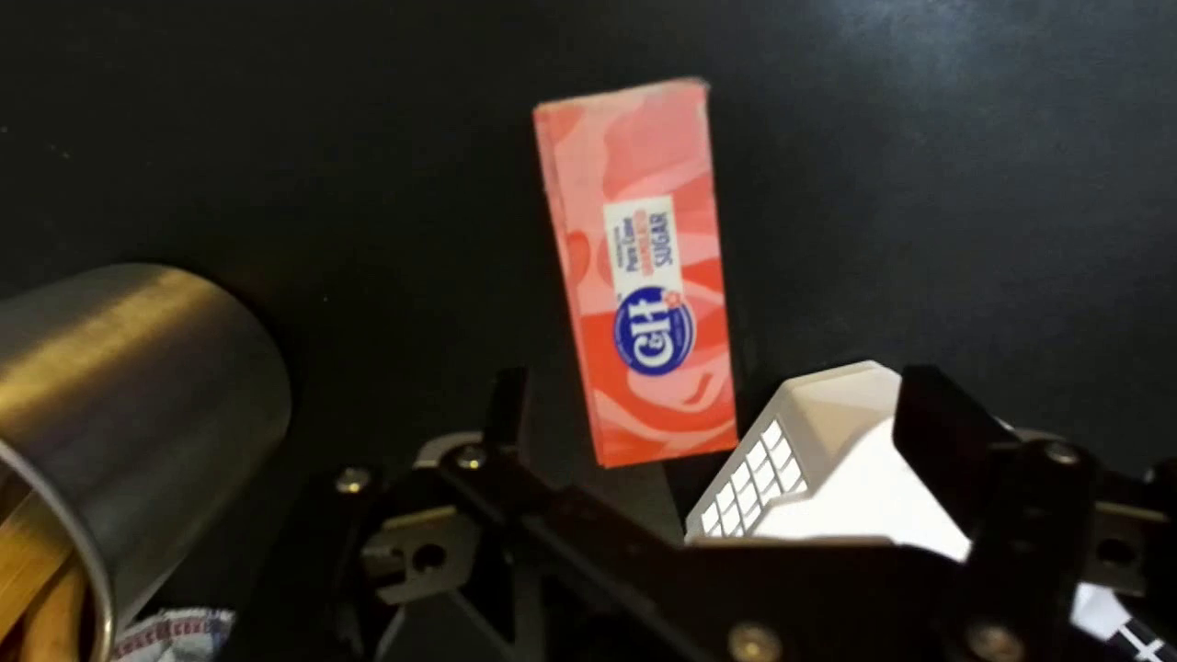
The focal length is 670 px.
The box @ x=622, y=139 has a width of 0.040 m.
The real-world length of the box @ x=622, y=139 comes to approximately 0.096 m.
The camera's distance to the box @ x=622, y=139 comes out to 0.159 m.
